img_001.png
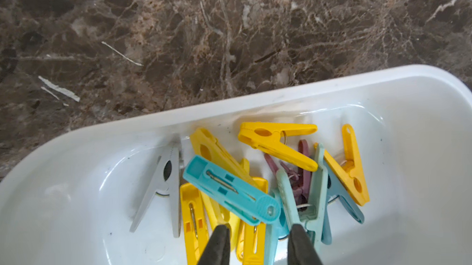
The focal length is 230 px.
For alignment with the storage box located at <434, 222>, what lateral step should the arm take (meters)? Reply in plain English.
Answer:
0.128 m right to line up with the storage box located at <434, 222>.
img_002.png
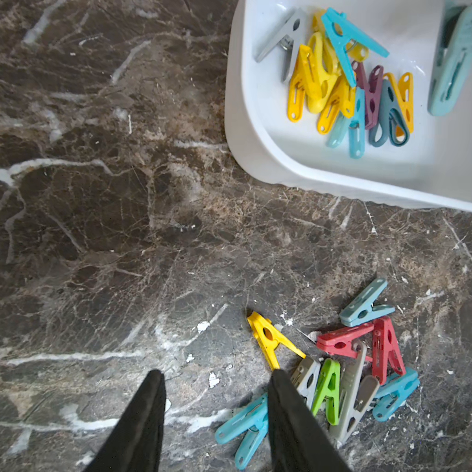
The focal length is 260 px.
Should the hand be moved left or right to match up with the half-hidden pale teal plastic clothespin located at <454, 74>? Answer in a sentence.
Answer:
The answer is right.
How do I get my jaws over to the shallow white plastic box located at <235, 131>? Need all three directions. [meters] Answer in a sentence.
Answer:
The fingertips need to go 0.013 m right, 0.067 m up and 0.118 m forward.
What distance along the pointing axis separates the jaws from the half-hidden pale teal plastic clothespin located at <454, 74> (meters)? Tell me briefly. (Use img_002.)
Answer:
Around 0.127 m forward.
